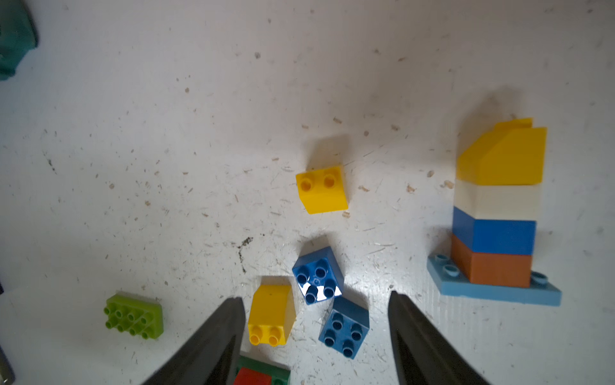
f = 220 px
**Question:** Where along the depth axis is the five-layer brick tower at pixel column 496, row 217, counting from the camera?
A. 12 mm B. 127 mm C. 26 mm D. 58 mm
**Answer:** B

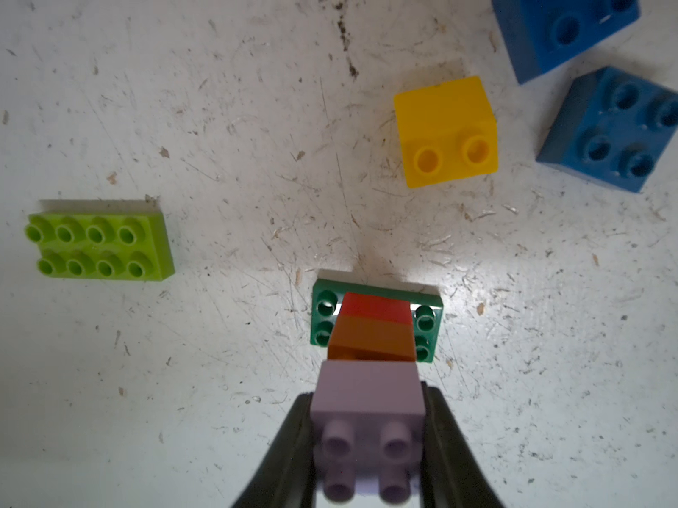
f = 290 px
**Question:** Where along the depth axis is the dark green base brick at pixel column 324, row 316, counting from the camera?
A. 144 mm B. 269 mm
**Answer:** A

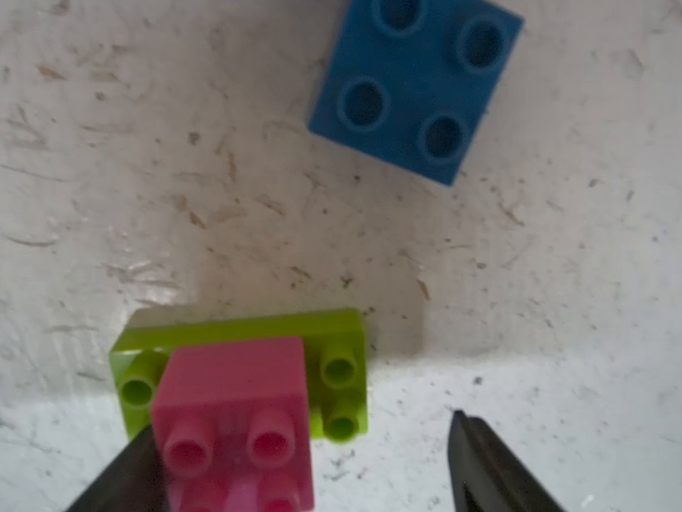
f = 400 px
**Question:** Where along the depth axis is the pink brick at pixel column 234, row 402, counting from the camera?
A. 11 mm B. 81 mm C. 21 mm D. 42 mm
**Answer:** B

